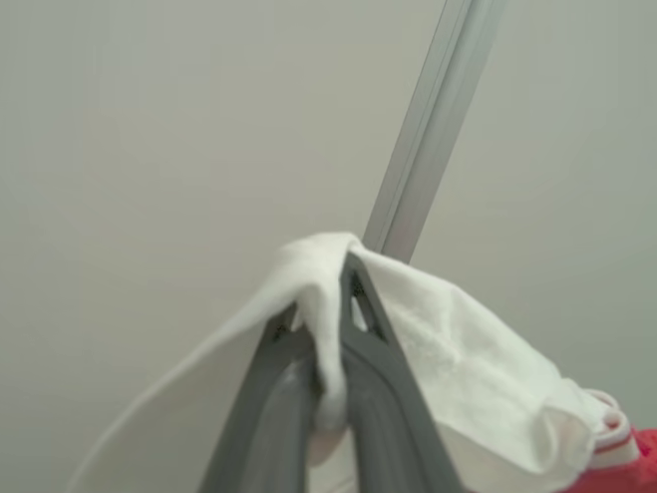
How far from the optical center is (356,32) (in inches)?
16.30

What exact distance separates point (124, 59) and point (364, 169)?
22.1 centimetres

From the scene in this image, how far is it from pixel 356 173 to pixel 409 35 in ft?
0.440

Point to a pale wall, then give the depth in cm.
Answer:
(0, 102), 33.3 cm

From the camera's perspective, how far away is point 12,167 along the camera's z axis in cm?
35.0

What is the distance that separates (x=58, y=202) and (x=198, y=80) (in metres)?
0.139

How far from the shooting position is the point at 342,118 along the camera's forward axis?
1.427 feet

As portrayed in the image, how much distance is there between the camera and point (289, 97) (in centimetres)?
41.0

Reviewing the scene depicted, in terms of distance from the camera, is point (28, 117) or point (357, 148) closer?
point (28, 117)

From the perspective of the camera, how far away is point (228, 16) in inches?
14.61

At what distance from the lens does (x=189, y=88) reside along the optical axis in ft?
1.237

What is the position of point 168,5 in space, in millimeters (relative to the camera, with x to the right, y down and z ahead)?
(-118, -178, 353)

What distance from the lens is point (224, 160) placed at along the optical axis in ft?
1.330

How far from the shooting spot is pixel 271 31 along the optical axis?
38.7 cm

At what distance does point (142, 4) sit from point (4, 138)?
0.445 ft

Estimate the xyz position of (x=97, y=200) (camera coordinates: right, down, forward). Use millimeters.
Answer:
(-177, -35, 379)
